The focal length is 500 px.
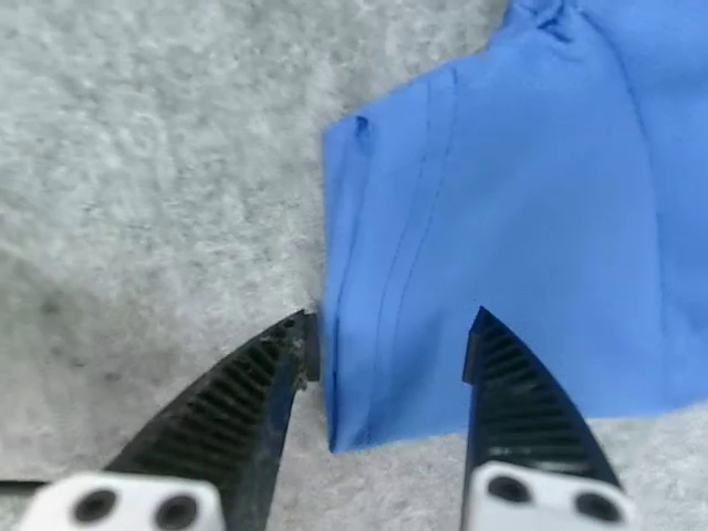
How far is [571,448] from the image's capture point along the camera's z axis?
85mm

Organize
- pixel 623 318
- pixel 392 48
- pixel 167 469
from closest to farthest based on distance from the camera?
1. pixel 167 469
2. pixel 392 48
3. pixel 623 318

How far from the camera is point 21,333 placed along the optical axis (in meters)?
0.12

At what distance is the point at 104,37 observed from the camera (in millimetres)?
96

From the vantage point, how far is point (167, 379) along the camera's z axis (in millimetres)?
137

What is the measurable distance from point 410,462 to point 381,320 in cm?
6.6

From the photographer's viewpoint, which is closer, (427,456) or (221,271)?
(221,271)

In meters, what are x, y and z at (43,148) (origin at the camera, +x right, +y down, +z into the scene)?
(-0.062, -0.022, 0.104)

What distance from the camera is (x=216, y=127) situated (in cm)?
10.7

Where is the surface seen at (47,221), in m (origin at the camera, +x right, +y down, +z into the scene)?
(-0.066, -0.008, 0.111)

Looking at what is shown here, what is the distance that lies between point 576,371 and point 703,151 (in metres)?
0.07

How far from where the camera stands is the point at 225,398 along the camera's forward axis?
0.10 metres

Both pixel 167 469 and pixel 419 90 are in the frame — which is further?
pixel 419 90

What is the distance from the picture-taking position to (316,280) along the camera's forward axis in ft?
0.42

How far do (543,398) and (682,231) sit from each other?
3.04 inches

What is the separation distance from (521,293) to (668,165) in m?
0.05

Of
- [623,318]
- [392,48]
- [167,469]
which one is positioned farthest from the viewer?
[623,318]

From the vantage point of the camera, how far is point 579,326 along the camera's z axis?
5.71 inches

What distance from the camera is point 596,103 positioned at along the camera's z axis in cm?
11.8

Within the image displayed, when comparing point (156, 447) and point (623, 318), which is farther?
point (623, 318)

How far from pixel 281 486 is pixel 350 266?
0.09 m

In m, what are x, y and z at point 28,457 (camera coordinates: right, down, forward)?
(-0.090, 0.056, 0.141)

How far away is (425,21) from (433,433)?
11.7cm
